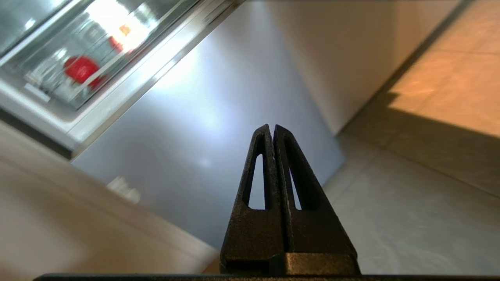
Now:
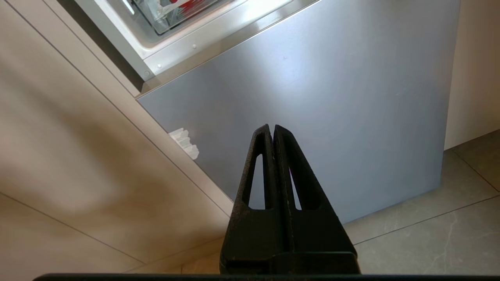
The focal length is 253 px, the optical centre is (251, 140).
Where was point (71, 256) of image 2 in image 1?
out of view
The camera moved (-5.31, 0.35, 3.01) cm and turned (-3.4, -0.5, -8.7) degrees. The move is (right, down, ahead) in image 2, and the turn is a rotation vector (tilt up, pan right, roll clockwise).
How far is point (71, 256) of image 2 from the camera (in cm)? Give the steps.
In image 1: out of view, so can't triangulate
Depth by eye ~ 94.8 cm
